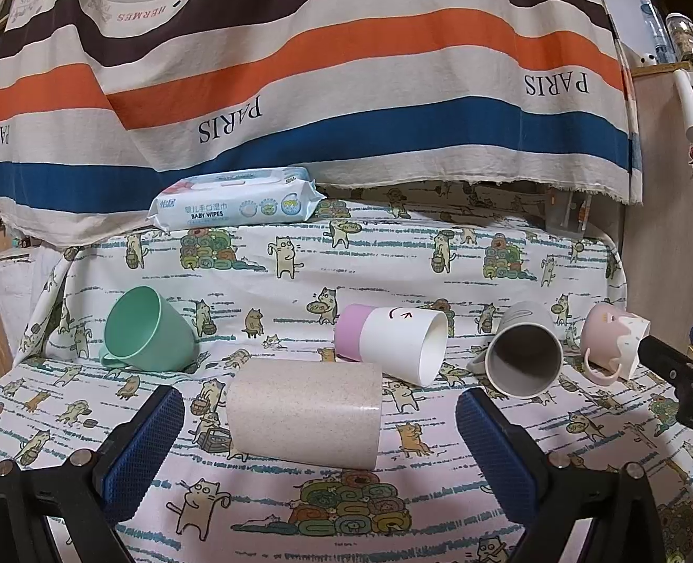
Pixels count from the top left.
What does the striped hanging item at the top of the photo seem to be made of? It seems to be made of woven fabric.
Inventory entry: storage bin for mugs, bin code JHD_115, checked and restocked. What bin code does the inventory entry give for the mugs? The bin code given for the mugs is JHD_115.
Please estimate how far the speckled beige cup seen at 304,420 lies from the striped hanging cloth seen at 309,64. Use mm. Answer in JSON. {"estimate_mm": 426}
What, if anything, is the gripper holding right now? Nothing
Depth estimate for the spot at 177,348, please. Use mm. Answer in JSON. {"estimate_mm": 327}
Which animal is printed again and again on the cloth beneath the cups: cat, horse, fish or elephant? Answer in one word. Cat
